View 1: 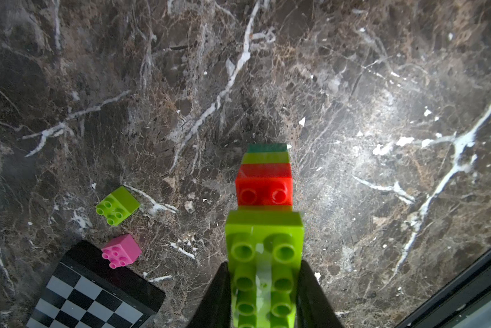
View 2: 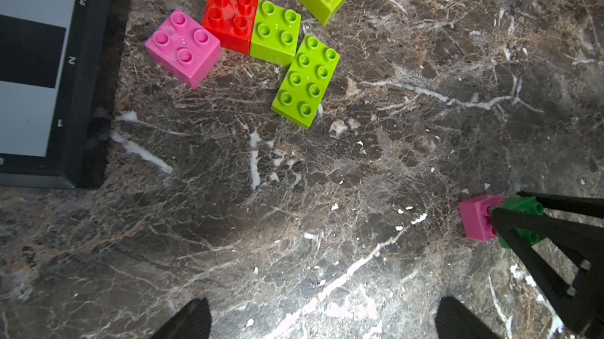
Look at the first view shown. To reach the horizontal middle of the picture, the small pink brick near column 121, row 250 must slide right.
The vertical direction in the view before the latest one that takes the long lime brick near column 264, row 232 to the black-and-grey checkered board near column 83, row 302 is down.
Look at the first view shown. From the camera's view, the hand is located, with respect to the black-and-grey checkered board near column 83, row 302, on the right.
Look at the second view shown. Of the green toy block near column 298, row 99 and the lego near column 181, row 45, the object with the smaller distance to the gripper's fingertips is the green toy block.
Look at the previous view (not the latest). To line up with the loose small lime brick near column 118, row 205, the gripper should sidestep left.
